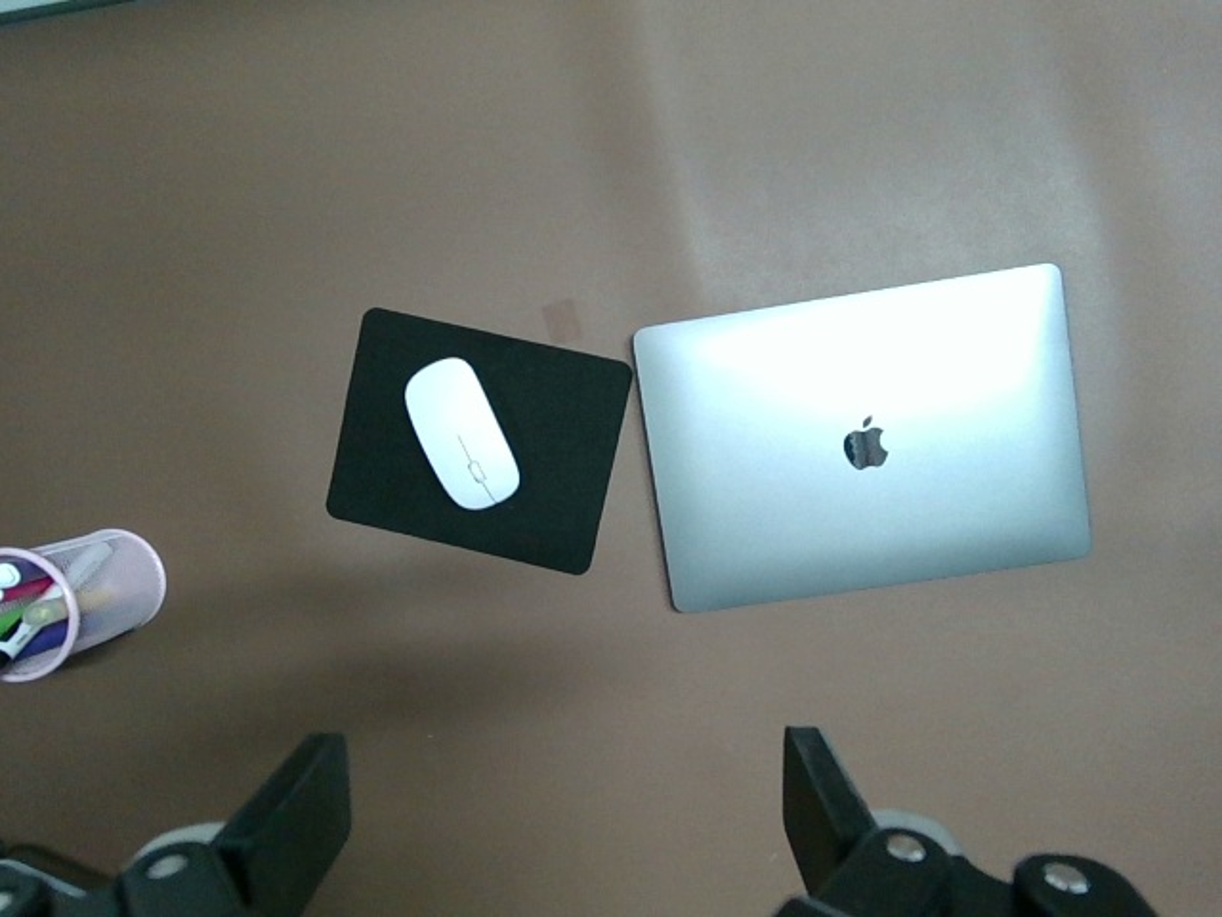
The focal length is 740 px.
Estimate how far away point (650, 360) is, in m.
0.533
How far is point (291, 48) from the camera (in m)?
0.540
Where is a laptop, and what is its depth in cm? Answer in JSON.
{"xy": [881, 438], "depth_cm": 52.7}
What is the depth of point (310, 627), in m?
0.571
